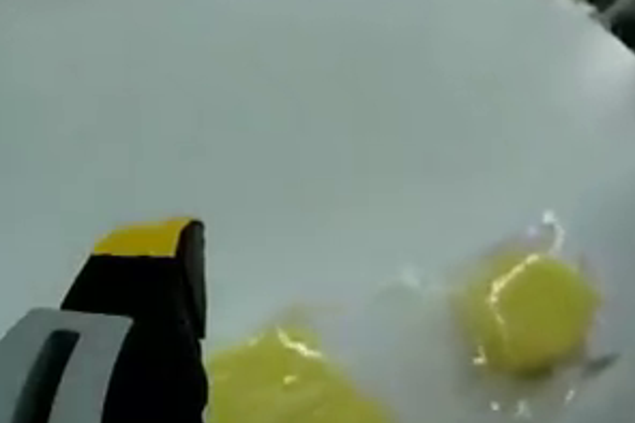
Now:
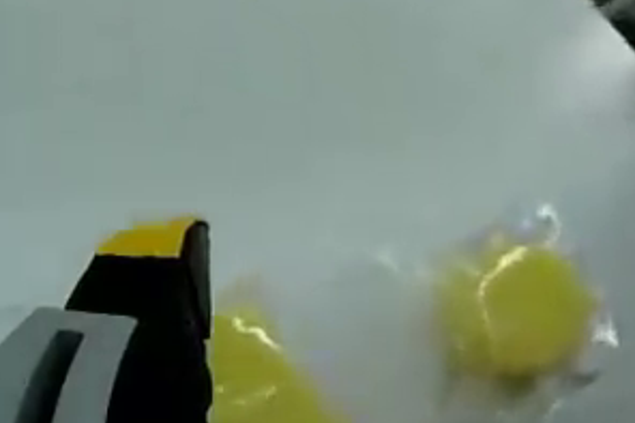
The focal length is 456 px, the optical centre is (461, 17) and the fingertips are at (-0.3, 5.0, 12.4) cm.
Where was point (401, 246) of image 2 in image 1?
[418, 264]
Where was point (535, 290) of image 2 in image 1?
[542, 294]
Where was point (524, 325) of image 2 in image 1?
[531, 325]
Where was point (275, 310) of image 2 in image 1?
[315, 329]
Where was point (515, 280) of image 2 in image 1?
[525, 285]
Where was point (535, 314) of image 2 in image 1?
[543, 315]
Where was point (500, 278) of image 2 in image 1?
[511, 284]
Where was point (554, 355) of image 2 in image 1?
[565, 349]
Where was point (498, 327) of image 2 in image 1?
[511, 328]
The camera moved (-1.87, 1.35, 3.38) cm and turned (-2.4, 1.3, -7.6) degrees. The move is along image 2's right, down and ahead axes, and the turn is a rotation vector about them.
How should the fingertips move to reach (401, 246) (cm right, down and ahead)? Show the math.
Same point in image 1: (418, 264)
Lens distortion: too large to triangulate
Depth ≈ 23.0 cm
Right of the camera ≈ -3.4 cm
Down from the camera ≈ 12.8 cm
Offset = (right, down, depth) - fingertips = (-3.4, 12.8, 23.0) - (-0.3, 5.0, 12.4) = (-3.1, 7.8, 10.6) cm
Between the fingers? no
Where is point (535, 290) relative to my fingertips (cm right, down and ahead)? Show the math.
Same point in image 1: (542, 294)
Lens distortion: too large to triangulate
Depth ≈ 20.3 cm
Right of the camera ≈ 3.8 cm
Down from the camera ≈ 14.1 cm
Offset = (right, down, depth) - fingertips = (3.8, 14.1, 20.3) - (-0.3, 5.0, 12.4) = (4.1, 9.1, 7.9) cm
Between the fingers? no
